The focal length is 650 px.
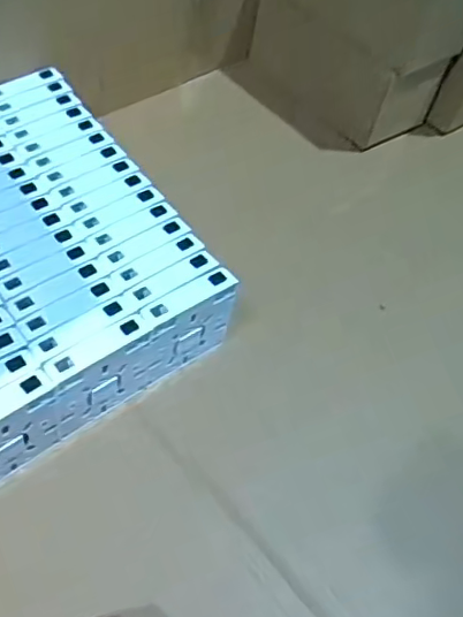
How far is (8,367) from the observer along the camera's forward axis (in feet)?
1.439

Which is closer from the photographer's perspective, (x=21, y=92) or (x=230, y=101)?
(x=21, y=92)

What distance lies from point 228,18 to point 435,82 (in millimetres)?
254

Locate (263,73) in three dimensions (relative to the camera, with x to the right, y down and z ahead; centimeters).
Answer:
(3.5, -30.5, 88.8)

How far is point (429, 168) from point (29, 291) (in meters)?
0.583

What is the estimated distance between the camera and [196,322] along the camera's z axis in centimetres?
52.7

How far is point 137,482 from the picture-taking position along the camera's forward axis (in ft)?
1.606

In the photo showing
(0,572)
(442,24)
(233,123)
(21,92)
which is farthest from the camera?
(233,123)

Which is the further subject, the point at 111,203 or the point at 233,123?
the point at 233,123

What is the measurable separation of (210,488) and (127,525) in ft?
0.242

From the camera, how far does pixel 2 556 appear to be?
1.424 ft

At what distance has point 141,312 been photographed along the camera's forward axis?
19.22 inches

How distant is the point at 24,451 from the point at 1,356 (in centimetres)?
8.1

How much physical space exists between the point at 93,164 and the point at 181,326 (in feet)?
0.596

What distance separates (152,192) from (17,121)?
0.508 feet

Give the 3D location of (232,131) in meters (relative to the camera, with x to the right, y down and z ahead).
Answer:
(-0.004, -0.212, 0.813)

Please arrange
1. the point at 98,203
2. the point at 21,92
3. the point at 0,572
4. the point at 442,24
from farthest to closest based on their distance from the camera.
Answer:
the point at 442,24
the point at 21,92
the point at 98,203
the point at 0,572

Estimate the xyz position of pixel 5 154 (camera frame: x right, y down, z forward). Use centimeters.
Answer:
(-20.6, -13.8, 57.3)

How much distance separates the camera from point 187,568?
1.508ft

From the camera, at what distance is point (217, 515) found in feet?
1.619

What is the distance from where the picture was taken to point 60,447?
0.492 meters

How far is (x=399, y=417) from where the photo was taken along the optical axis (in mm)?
556

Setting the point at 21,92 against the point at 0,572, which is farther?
the point at 21,92
